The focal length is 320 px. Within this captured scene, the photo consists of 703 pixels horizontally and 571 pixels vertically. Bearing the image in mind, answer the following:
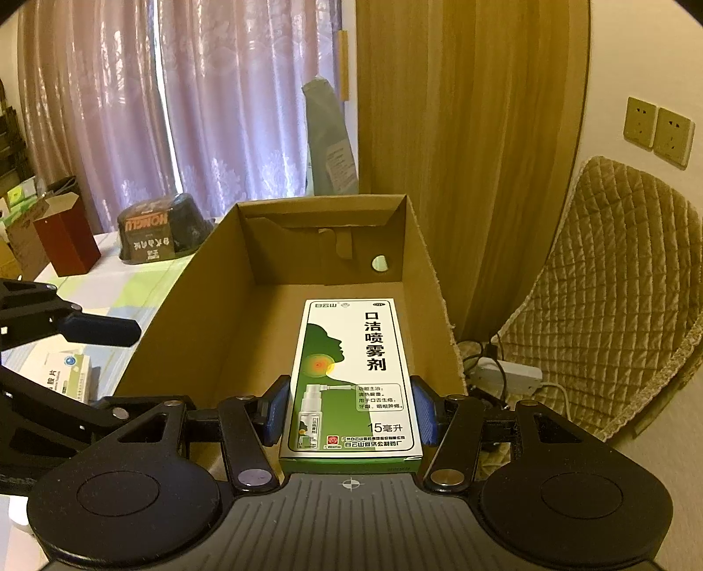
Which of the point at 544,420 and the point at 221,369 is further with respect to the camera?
the point at 221,369

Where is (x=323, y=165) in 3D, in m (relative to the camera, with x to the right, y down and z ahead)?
(-0.036, -0.186, 0.411)

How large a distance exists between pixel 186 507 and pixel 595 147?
0.795 meters

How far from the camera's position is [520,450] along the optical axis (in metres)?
0.064

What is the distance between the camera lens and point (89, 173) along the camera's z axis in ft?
3.959

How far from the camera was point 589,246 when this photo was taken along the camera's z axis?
49.9cm

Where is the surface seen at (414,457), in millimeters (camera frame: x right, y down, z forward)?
(22, 53, 104)

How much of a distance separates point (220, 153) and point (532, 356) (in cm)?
144.4

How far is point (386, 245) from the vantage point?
0.404 m

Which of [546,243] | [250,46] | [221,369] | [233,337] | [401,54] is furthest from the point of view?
[250,46]

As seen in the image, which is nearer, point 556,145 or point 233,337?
point 233,337

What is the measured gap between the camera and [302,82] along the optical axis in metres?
1.114

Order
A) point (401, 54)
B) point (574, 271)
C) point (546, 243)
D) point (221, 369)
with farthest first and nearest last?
point (546, 243), point (574, 271), point (401, 54), point (221, 369)

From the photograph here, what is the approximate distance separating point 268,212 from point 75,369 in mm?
315

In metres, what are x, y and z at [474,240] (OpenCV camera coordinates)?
(0.286, -0.148, 0.711)

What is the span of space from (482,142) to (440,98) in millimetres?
124

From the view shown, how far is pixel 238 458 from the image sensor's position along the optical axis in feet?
0.203

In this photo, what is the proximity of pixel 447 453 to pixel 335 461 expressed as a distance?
1.99 inches

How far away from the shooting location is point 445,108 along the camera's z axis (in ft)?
1.701

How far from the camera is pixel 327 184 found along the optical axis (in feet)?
1.417

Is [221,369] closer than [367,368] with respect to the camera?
No

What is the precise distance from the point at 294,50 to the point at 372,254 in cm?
116.9

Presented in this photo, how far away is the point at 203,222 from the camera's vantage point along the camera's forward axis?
54.9 cm
